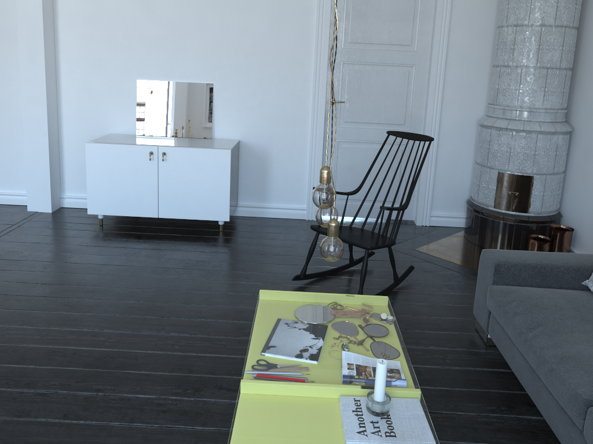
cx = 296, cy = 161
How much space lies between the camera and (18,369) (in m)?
2.36

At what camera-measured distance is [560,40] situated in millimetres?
3891

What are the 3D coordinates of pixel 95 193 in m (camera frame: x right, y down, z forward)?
(-1.68, 0.27, 4.27)

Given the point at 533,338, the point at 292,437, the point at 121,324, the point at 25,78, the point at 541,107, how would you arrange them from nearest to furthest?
1. the point at 533,338
2. the point at 121,324
3. the point at 541,107
4. the point at 25,78
5. the point at 292,437

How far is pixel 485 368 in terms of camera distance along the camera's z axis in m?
2.54

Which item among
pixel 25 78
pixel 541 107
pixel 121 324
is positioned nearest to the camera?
pixel 121 324

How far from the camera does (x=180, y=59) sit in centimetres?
460

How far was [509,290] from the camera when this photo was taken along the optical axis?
2571 mm

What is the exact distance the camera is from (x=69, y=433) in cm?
197

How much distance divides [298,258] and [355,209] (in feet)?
3.90

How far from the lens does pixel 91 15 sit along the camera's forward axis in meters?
4.55

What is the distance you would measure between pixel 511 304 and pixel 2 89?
14.9 feet

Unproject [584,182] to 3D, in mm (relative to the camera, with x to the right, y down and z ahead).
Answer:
(2220, 163, 3937)

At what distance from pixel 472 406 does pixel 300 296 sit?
7.86 m

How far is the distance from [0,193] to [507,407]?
15.2 feet

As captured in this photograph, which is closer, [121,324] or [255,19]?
[121,324]

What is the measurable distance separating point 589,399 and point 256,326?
26.6 ft

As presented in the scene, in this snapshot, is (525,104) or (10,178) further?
(10,178)

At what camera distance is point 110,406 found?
7.02ft

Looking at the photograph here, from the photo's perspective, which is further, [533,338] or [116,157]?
[116,157]

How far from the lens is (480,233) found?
429 centimetres

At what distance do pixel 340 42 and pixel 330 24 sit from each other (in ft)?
0.59

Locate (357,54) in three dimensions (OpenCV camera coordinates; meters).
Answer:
(0.55, -0.97, 4.61)
